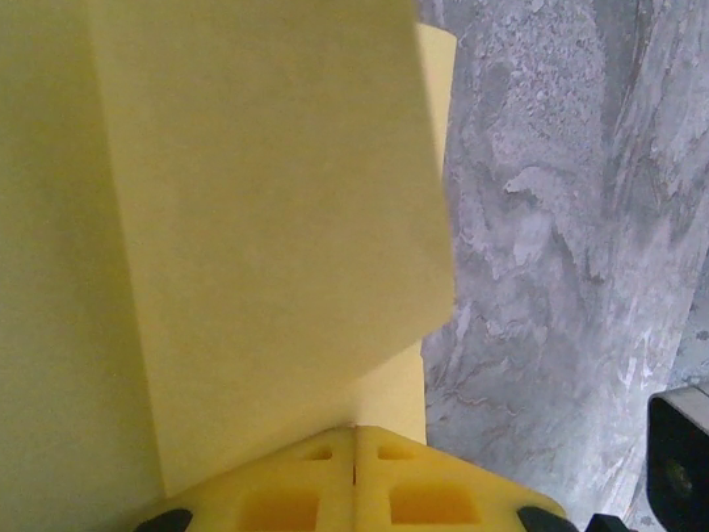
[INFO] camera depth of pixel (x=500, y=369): 15.0 cm
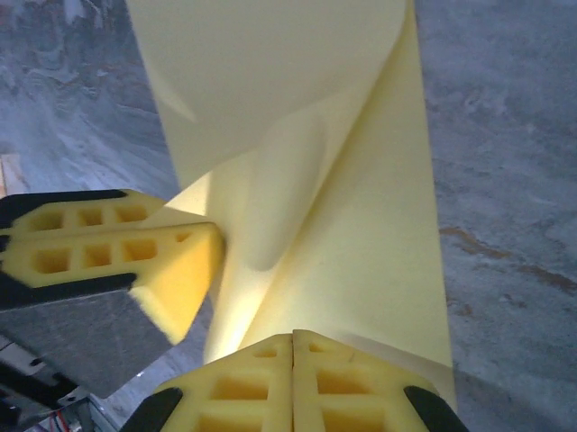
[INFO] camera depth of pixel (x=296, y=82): 9.7 cm
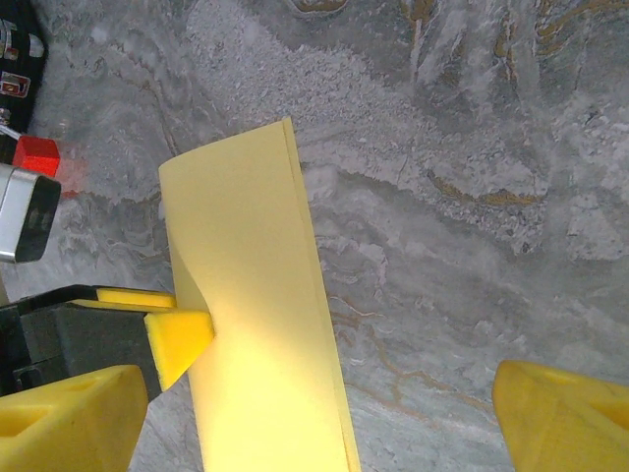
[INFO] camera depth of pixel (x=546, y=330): 12.1 cm
